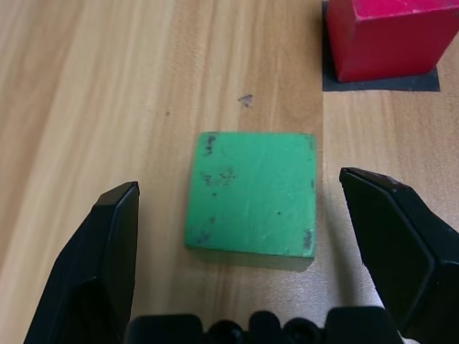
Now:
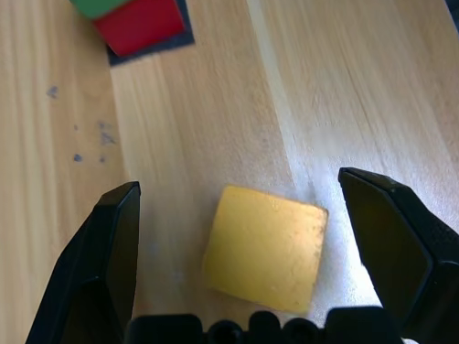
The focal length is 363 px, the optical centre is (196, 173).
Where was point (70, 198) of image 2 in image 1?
hidden
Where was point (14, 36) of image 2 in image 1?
[212, 29]
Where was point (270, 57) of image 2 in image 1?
out of view
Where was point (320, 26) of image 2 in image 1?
out of view
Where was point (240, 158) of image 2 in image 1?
out of view
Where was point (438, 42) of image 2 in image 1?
out of view
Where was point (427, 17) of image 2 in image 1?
out of view
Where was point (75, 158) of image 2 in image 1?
hidden
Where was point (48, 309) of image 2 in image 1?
on the gripper
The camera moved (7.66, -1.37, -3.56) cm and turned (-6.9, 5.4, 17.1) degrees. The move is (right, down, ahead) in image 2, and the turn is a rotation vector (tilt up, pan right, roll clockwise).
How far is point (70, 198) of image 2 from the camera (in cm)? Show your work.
Match in image 1: hidden, so can't triangulate
Estimated depth ~ 19.4 cm
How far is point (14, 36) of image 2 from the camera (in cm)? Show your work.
Match in image 1: (212, 29)
Lens distortion: small
With the camera's turn undone = (212, 29) rotated by (6.9, -5.4, -17.1) degrees = (126, -18)
Disparity in x = 126 - 14 = 112 px
Pixels from centre = 126 - 196 = -70 px
Depth = (focal length * move right - pixels from centre * move ahead) / disparity = (363 * 7.66 - (-70) * (-3.56)) / 112 = (2780.58 - 249.2) / 112 = 2531.38 / 112 = 22.6 cm
